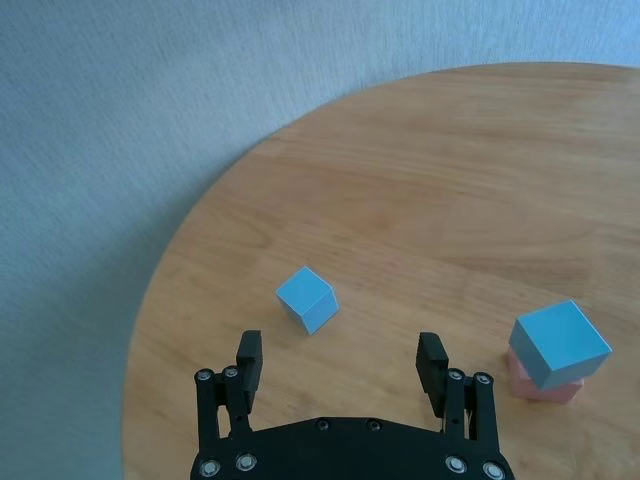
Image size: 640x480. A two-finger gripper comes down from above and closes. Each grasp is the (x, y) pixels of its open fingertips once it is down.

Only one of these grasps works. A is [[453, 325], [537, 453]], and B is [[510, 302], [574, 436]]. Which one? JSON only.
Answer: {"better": "B", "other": "misses"}

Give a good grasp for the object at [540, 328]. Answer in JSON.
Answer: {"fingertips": [[522, 312], [579, 415]]}

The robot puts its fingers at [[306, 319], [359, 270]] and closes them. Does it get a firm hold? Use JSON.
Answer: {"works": false, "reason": "finger_hits_object"}

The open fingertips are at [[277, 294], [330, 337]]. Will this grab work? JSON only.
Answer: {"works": true}

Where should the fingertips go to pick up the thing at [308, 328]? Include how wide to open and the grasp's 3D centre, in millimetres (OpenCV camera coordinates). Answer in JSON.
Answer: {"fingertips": [[283, 331], [335, 284]], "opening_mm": 53, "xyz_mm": [-4, 47, 295]}

